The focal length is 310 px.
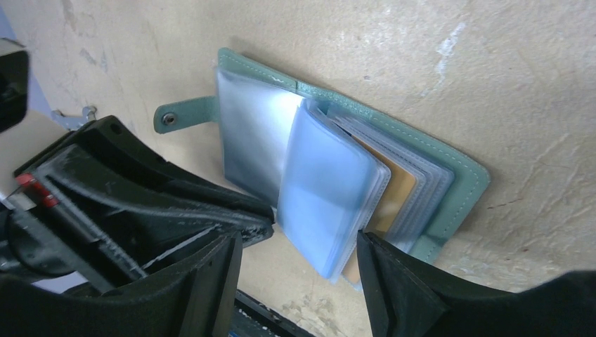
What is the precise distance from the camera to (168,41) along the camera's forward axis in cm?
23.2

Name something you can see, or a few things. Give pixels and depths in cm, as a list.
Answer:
- tan-orange credit card (396, 193): 13.4 cm
- raised blue-tinted sleeve (327, 203): 15.8 cm
- snap strap (173, 117): 20.1 cm

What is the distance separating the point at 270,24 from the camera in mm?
166

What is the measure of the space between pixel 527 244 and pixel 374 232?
6.4cm

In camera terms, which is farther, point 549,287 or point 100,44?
point 100,44

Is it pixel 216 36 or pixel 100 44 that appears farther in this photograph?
pixel 100 44

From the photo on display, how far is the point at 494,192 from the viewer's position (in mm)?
128

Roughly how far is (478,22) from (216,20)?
15.0 cm

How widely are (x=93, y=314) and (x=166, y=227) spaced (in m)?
0.15

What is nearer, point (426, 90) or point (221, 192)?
point (426, 90)

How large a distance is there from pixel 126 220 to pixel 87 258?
0.092 feet

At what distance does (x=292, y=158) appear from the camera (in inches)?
6.65

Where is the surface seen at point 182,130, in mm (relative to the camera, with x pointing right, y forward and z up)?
(-108, 273, 37)

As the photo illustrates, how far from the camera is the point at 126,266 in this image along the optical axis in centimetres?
17.5

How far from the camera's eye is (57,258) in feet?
0.58

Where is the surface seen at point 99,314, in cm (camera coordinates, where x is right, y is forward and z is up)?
(-3.0, 4.5, -2.1)

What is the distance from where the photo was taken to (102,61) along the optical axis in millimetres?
322

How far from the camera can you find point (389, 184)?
134mm
